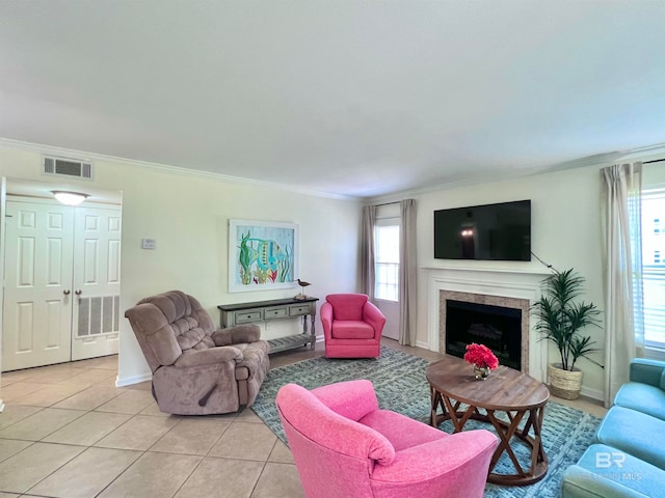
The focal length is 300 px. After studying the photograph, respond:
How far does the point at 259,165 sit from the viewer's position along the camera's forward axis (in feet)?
11.6

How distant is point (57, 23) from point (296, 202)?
352cm

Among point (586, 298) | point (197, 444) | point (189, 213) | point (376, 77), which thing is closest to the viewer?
point (376, 77)

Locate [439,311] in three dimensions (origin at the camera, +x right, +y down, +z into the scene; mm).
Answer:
(1596, 942, 4535)

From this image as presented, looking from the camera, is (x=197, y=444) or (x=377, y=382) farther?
(x=377, y=382)

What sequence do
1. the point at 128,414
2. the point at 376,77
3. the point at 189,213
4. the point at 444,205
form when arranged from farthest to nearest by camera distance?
the point at 444,205
the point at 189,213
the point at 128,414
the point at 376,77

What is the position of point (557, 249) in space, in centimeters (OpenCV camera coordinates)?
(254, 1, 342)

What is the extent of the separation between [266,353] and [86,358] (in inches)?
109

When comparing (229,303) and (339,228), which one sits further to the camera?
(339,228)

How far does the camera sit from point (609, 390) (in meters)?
2.91

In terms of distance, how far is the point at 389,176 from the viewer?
400cm

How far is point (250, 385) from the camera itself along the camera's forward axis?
2723 millimetres

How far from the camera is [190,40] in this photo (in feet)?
4.71

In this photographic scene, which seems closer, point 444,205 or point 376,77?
point 376,77

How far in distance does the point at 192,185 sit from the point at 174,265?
1.02 meters

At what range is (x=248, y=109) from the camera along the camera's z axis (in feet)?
7.02

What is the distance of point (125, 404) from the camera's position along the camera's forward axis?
290 cm

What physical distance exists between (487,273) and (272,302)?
9.63 ft

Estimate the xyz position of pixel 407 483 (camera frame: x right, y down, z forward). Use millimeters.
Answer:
(264, 824, 1061)

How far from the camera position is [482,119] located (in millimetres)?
2277

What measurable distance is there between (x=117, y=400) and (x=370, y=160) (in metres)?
3.53

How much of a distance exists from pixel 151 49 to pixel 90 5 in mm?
277

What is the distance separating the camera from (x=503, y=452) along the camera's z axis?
7.20ft
